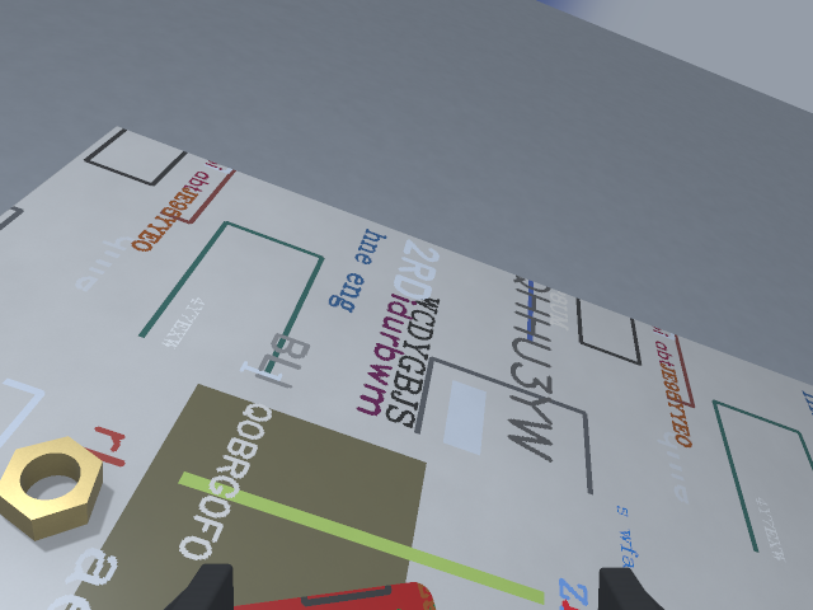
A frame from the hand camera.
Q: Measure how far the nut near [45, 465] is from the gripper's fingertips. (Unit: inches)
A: 7.1 in.
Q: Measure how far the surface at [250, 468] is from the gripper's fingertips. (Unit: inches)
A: 6.3 in.
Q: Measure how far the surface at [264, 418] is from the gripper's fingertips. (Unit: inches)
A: 7.1 in.
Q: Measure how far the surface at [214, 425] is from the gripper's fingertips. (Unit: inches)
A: 7.1 in.
